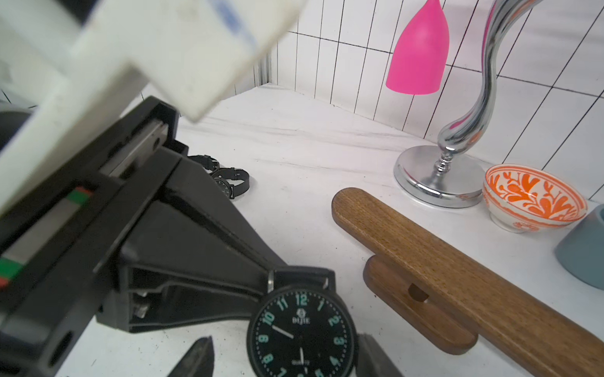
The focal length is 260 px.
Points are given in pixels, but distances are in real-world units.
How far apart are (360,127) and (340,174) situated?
0.629 feet

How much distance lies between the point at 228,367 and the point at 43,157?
0.26 meters

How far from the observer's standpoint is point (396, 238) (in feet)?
0.93

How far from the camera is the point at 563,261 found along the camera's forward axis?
14.31 inches

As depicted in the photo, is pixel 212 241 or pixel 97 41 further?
pixel 212 241

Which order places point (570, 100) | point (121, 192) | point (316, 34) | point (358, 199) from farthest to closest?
point (316, 34)
point (570, 100)
point (358, 199)
point (121, 192)

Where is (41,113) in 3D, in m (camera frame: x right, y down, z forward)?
(-0.056, -0.015, 0.052)

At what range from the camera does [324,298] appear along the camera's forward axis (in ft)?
0.30

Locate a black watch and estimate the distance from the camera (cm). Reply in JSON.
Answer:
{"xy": [301, 338], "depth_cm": 8.5}

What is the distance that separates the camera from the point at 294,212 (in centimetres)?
41.7

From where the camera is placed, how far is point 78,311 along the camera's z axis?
0.201 feet

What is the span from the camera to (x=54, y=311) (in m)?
0.06

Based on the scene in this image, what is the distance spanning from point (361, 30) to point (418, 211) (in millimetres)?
428

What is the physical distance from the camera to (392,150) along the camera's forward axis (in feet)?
1.86

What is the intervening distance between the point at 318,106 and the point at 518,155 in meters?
0.44

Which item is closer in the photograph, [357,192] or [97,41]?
[97,41]

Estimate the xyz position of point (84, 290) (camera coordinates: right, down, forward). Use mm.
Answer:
(-56, 24, 61)

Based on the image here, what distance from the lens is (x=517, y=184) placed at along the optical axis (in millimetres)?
436
